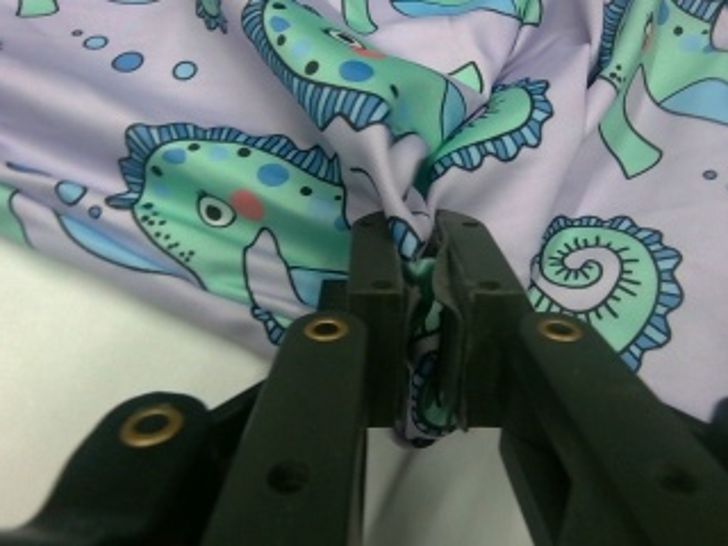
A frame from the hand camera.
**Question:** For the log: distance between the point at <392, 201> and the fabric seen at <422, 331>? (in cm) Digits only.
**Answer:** 2.7

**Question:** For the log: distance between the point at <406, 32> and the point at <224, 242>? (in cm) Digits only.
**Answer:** 7.4

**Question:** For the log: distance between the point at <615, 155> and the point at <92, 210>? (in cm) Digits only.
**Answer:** 12.1

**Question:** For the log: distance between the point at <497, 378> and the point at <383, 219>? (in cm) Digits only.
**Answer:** 4.1

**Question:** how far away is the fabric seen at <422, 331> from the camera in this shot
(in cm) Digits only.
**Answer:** 9.1

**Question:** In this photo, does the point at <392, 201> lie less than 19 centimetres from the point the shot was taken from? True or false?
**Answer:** true

